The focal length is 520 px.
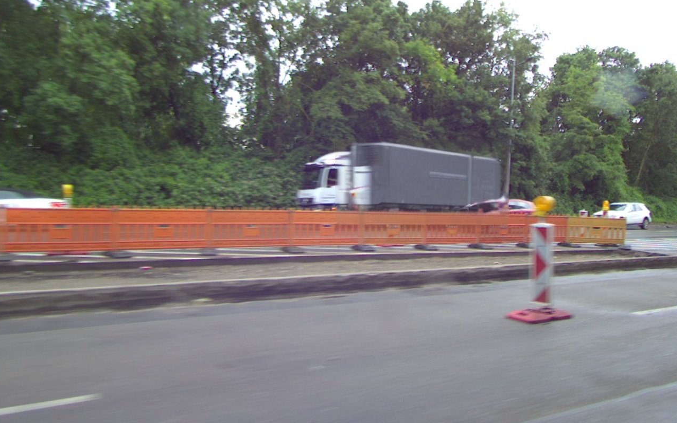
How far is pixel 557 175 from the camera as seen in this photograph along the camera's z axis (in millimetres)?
38367

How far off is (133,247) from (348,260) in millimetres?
5278

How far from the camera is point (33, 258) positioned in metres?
10.7

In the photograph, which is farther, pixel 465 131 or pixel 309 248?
pixel 465 131

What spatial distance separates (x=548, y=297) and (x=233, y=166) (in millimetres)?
22771

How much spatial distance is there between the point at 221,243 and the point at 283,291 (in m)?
4.73

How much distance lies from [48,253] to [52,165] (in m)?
14.3

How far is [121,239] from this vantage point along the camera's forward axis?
39.7 feet

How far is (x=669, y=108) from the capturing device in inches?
1842

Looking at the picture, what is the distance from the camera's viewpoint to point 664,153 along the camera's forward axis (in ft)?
183

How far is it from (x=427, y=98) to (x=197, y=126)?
1968 centimetres

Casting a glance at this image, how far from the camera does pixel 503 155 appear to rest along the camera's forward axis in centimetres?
3407

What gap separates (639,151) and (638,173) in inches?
246

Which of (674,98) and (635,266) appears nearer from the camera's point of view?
(635,266)

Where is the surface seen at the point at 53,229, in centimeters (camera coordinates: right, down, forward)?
(-620, 38, 1141)

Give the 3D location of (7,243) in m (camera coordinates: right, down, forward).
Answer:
(-6.93, 0.65, 11.02)

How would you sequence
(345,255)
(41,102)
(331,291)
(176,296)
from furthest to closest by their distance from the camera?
(41,102)
(345,255)
(331,291)
(176,296)

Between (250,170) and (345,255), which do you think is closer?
(345,255)

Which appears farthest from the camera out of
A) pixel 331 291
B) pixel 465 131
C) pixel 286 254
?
pixel 465 131

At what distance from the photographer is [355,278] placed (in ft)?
32.1

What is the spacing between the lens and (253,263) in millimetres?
12050

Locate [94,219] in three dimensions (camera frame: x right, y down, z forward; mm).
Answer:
(-5479, 164, 11800)

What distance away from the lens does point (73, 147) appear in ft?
81.7
